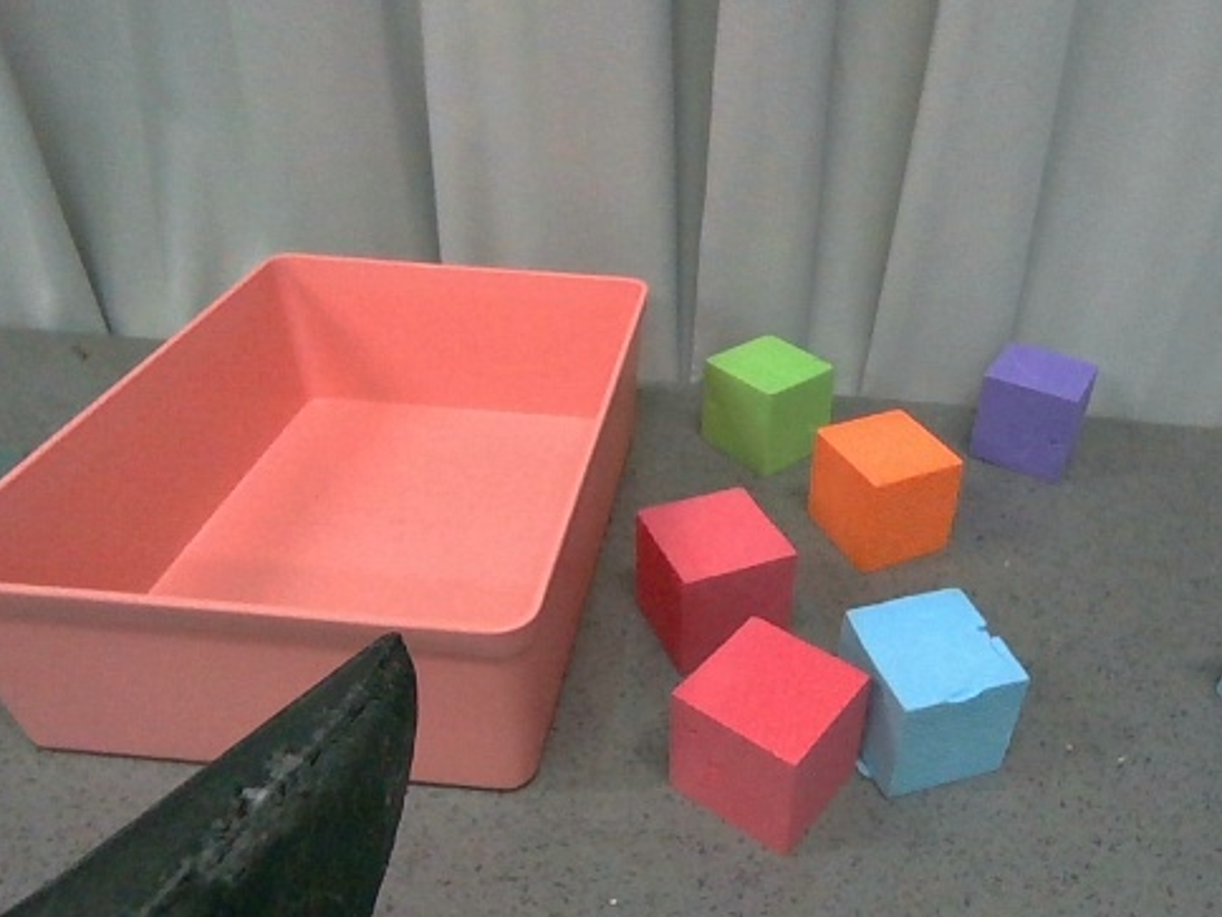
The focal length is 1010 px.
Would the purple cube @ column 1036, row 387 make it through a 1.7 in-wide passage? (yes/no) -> No.
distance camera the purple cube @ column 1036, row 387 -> About 629 mm.
